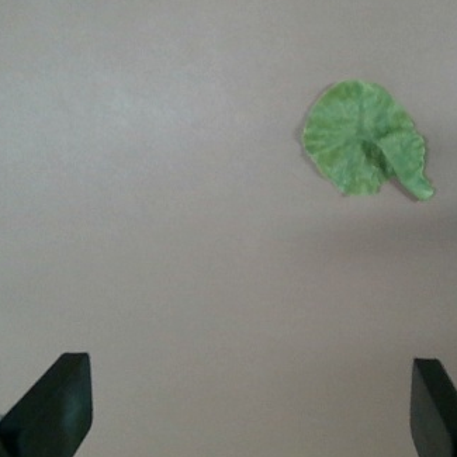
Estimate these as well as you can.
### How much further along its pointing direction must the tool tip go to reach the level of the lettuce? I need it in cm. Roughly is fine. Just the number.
40

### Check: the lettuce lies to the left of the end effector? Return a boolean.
false

